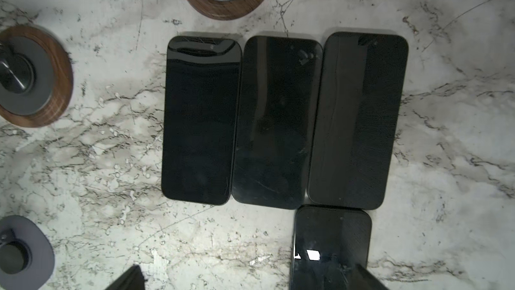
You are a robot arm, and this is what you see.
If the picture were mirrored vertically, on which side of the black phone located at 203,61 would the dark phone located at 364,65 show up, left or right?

Right.

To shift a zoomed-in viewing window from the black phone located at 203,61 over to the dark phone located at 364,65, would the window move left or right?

Right.

